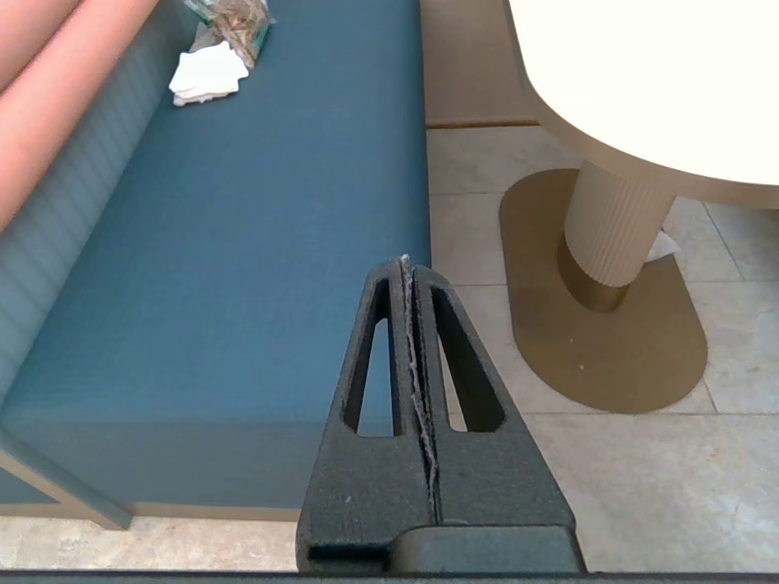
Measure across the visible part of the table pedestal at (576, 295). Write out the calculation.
Real size ≈ 39.0 cm
Endpoints: (511, 310), (680, 272)
Apparent size = sqrt((680 - 511)^2 + (310 - 272)^2) = 173 px
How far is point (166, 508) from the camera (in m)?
0.87
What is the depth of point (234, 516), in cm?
88.4
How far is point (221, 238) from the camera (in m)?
0.72
